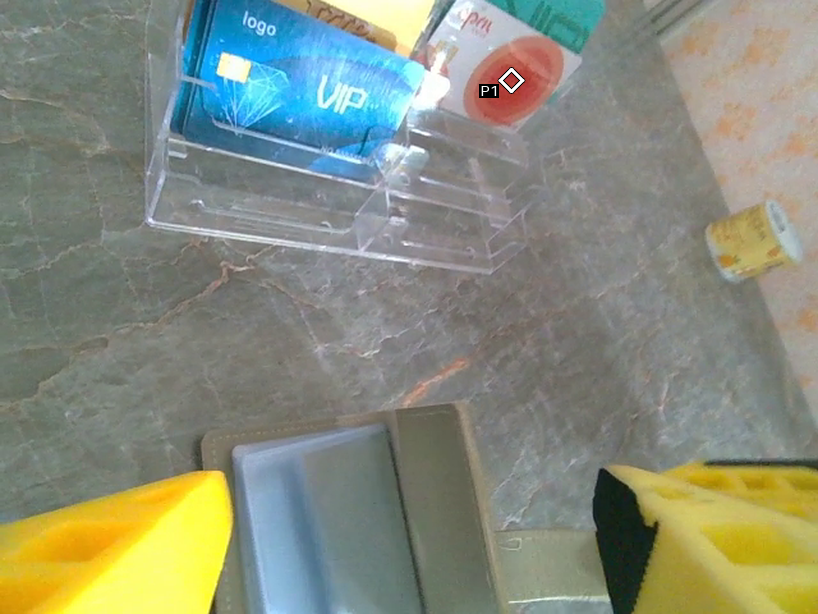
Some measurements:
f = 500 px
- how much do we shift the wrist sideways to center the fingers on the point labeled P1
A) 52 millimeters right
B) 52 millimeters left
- A
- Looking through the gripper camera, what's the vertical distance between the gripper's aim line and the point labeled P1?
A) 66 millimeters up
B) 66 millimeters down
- A
